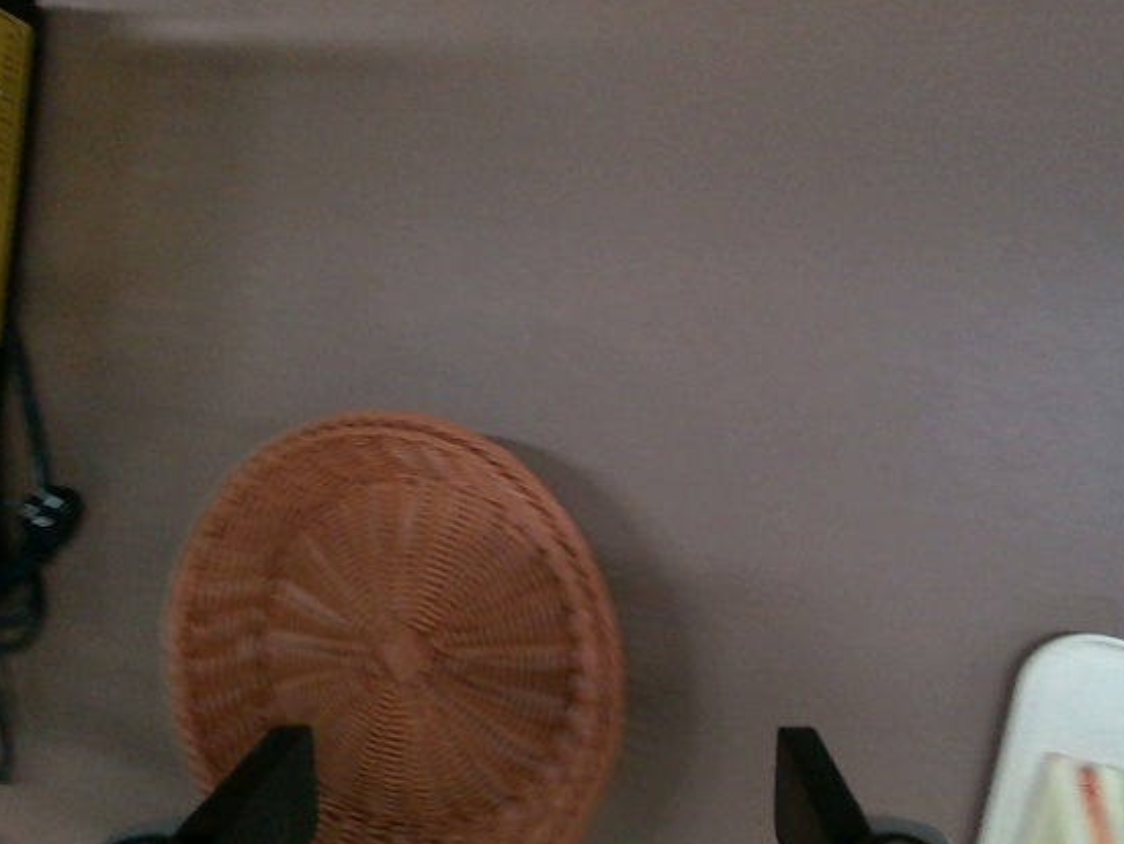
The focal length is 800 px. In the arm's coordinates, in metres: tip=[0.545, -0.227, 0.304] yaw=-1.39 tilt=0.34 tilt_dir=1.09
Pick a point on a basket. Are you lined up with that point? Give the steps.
Basket: pixel (383, 586)
Spot straight below the gripper: (738, 574)
Error right in the picture ≈ -0.218 m
Error up in the picture ≈ -0.011 m
Picture right, in the arm's axes = (cos(yaw), sin(yaw)) = (cos(-1.39), sin(-1.39)) = (0.180, -0.984)
Picture up, in the arm's axes = (-sin(yaw), cos(yaw)) = (0.984, 0.180)
Move = error right * picture right + error up * picture up = -0.218 * (0.180, -0.984) + (-0.011) * (0.984, 0.180) = (-0.050, 0.213) m
Target = tip + move = (0.545, -0.227) + (-0.050, 0.213) = (0.495, -0.014) m
Distance to move = sqrt((-0.050)^2 + 0.213^2) = 0.219 m
Lined up (within 0.02 m)? 0.219 >= 0.02, so no
